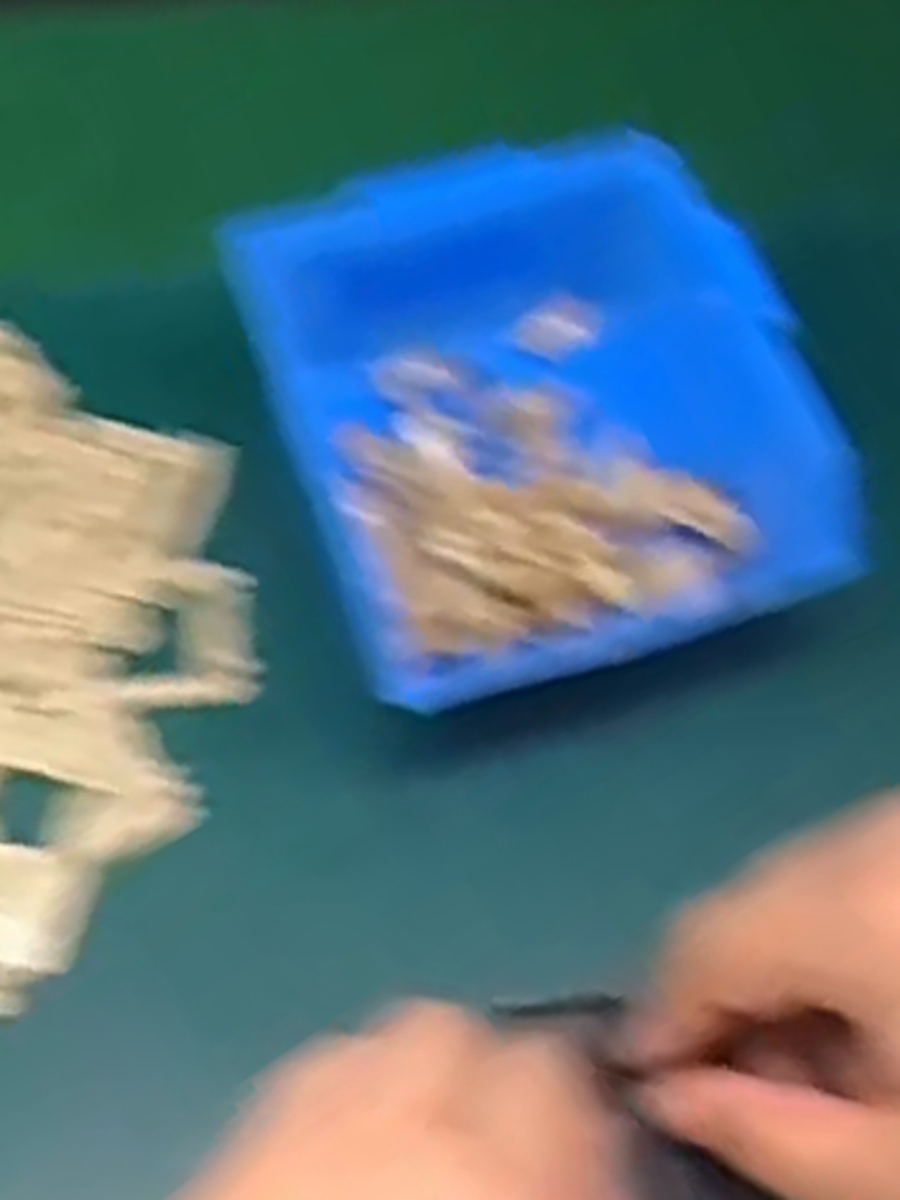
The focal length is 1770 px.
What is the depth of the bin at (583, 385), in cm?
46.6
